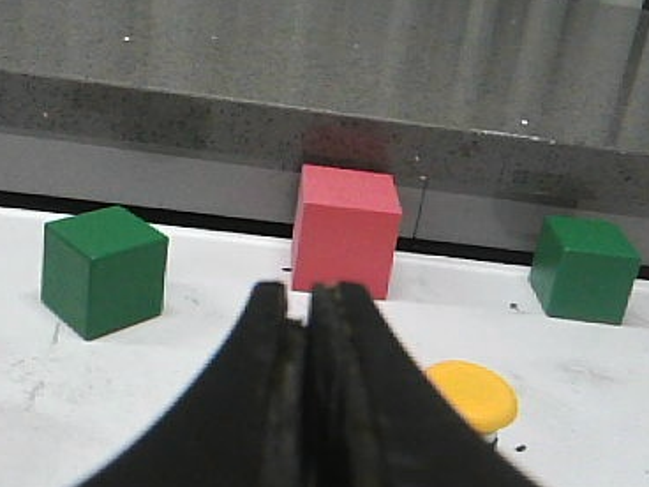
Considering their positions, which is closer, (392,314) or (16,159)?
(392,314)

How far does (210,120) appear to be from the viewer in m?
0.559

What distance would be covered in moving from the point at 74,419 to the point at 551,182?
342 mm

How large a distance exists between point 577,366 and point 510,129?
0.163m

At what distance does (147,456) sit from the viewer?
0.076m

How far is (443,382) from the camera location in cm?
34.3

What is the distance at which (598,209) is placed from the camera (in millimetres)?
595

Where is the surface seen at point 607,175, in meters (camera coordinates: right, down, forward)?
(0.190, -0.046, 0.581)

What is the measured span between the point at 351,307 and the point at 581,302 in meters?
0.464

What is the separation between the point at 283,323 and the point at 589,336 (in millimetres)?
463

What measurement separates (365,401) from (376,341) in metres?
0.017

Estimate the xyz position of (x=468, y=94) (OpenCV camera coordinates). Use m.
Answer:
(0.108, -0.111, 0.640)

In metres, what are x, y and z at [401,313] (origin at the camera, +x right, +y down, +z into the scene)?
(0.046, 0.042, 0.532)

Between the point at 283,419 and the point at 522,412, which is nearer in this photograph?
the point at 283,419

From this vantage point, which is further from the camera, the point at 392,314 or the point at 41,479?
the point at 392,314

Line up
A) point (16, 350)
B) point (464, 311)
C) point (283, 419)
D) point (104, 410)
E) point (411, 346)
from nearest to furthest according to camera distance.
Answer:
point (283, 419)
point (104, 410)
point (16, 350)
point (411, 346)
point (464, 311)

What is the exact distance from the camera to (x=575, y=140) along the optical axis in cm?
57.7

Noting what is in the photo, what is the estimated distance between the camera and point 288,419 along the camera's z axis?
0.290 feet

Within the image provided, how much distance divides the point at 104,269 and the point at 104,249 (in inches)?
0.40

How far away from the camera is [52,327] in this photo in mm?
466

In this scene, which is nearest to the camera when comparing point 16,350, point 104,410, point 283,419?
point 283,419

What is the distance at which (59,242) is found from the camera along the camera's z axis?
457 millimetres

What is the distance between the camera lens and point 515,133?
0.574m
